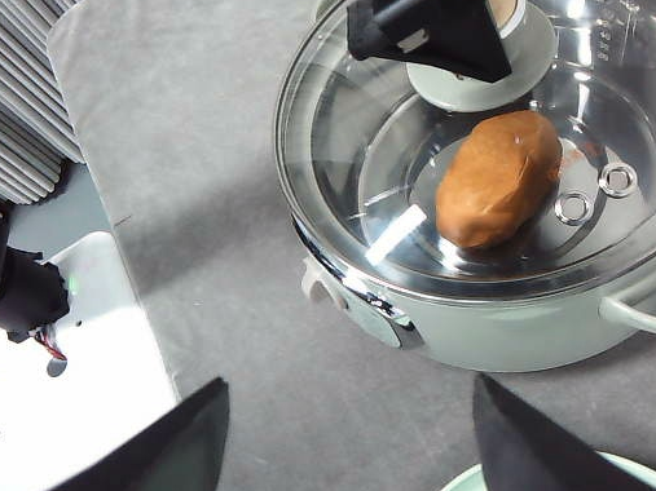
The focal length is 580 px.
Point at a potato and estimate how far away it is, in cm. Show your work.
Position in the image: (502, 172)
Endpoints: (455, 244), (539, 115)
Span in pixels = sqrt((539 - 455)^2 + (244 - 115)^2) = 154 px
Physical span: about 8.9 cm
Depth = focal length * physical span / span in pixels = 580 * 8.9 / 154 = 33.5 cm
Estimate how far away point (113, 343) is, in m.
0.481
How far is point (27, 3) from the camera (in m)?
1.277
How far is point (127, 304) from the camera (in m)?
0.493
